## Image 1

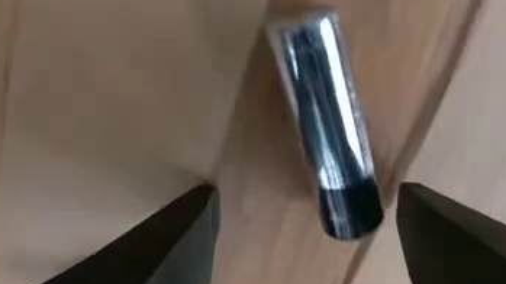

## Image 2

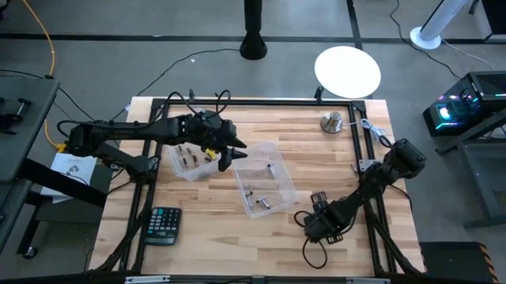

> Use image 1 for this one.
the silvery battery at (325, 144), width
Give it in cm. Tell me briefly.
Roughly 1.3 cm.
